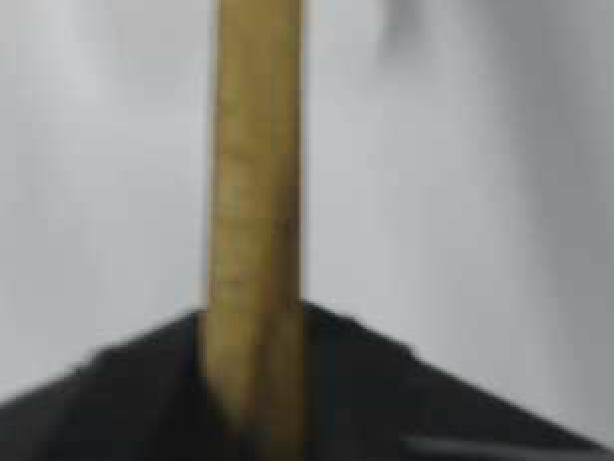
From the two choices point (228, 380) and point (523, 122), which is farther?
point (523, 122)

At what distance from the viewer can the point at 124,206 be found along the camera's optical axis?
0.924 ft

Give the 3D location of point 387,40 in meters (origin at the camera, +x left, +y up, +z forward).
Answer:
(-0.019, 0.044, 0.301)

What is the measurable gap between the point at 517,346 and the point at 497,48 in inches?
2.81

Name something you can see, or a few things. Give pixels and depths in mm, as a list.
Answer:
- handle [262, 72]: 135 mm

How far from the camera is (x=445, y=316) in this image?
28.0cm

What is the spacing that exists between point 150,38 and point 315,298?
66mm

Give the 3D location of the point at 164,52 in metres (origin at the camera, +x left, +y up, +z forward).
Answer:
(0.031, 0.038, 0.279)

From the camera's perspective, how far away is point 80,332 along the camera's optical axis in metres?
0.271

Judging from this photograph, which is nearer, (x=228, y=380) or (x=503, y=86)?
(x=228, y=380)

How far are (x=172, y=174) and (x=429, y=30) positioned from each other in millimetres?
70

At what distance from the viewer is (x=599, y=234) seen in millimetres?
290

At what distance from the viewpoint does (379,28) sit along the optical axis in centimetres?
30.3

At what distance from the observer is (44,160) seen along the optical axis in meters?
0.283

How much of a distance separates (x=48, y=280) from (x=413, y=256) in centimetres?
7.9

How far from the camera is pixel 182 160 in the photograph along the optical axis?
286 mm

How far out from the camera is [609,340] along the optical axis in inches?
11.08
